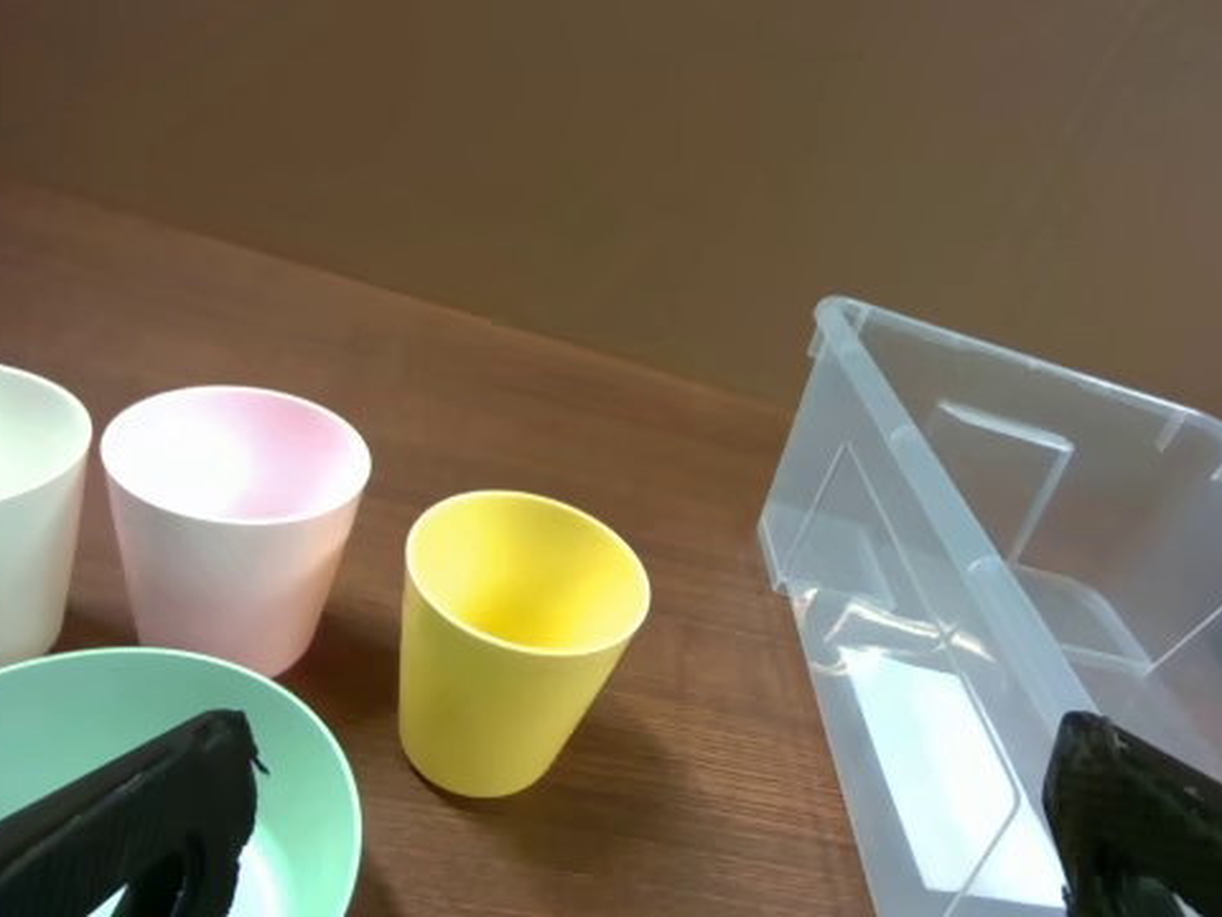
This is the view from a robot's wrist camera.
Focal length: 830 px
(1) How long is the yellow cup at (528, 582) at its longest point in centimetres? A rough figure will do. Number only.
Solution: 10
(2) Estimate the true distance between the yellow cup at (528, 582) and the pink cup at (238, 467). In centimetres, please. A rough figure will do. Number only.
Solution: 11
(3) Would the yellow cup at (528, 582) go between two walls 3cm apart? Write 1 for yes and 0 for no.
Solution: 0
